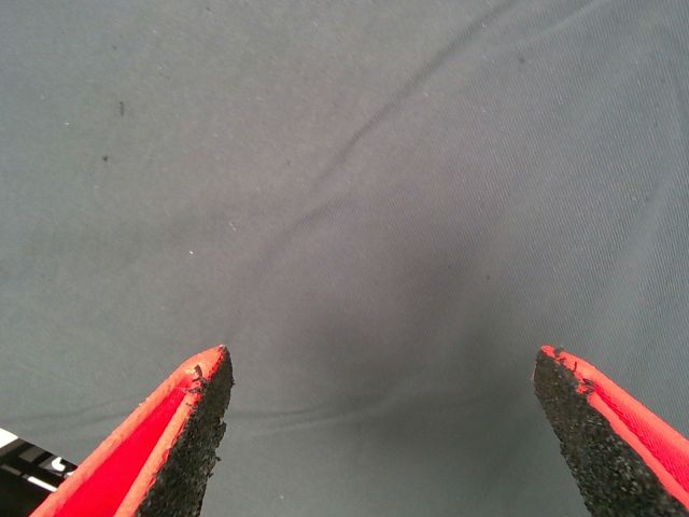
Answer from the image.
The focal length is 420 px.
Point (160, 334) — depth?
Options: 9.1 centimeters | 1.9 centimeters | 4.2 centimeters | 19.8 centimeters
19.8 centimeters
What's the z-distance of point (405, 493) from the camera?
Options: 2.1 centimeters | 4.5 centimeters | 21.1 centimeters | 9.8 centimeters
21.1 centimeters
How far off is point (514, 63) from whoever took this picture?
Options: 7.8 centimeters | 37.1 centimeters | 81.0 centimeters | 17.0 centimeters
17.0 centimeters
